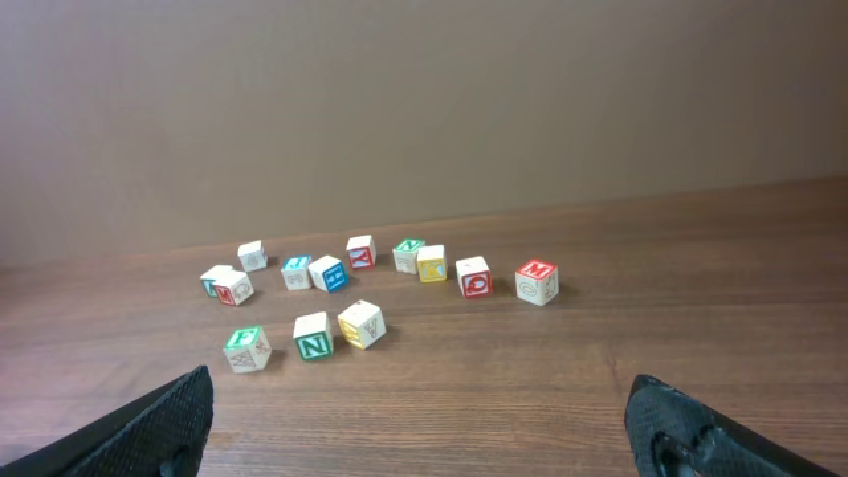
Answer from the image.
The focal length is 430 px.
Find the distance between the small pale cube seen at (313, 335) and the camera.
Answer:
It's 0.387m away.
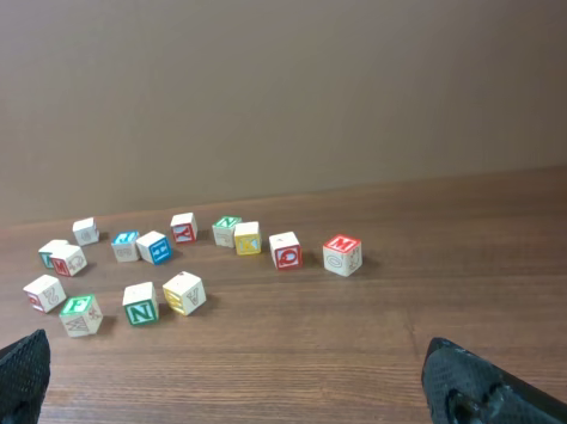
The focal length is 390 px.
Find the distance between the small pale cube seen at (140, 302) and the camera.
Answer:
It's 0.386m away.
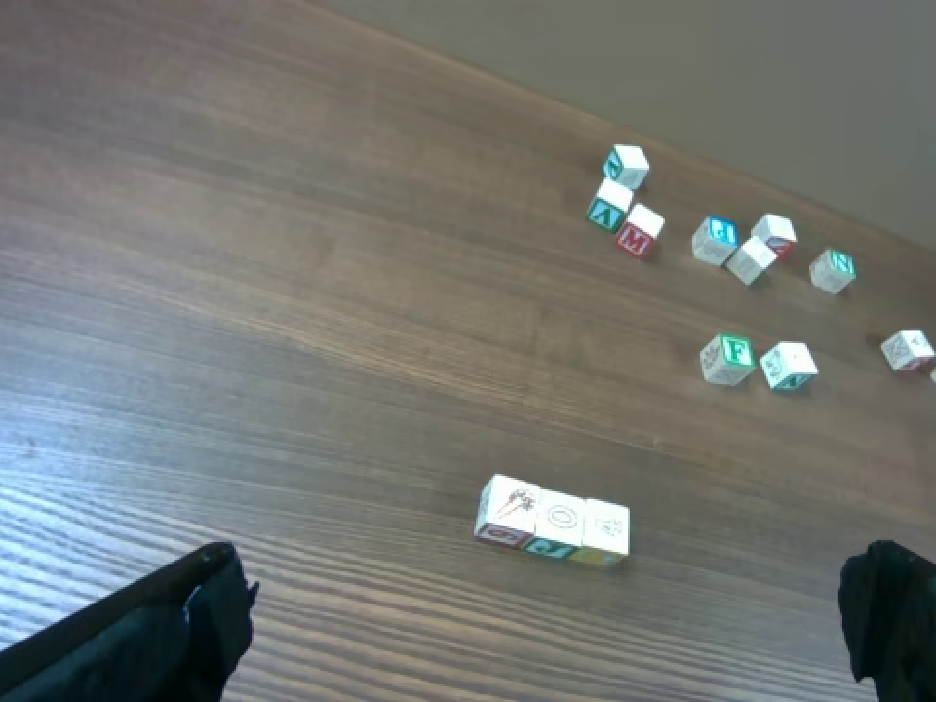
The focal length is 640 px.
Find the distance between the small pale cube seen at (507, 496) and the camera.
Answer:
It's 0.369m away.
